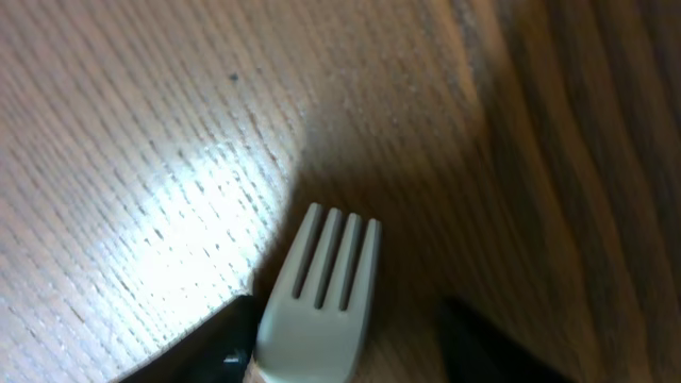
Question: Is the spot at 439,39 further back in the scene than the spot at 51,310? Return a boolean.
Answer: false

Question: The spot at 427,246: more than 17 cm from the lens or not? Return a boolean.
Answer: false

Question: What's the camera depth reading for the spot at 123,62 in cm?
Answer: 8.2 cm

Question: How far away from the viewer does the spot at 628,199 sit in cm?
Answer: 8.6 cm

Question: How far off is the spot at 510,333 from the spot at 109,43 in cm?
Answer: 12.9 cm

